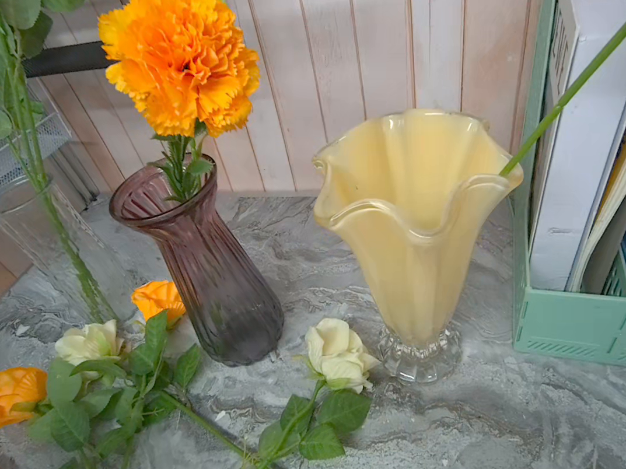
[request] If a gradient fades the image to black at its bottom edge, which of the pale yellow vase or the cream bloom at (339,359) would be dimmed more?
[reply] the cream bloom
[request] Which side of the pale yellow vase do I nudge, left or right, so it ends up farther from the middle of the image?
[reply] left
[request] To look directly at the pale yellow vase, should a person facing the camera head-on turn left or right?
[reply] left
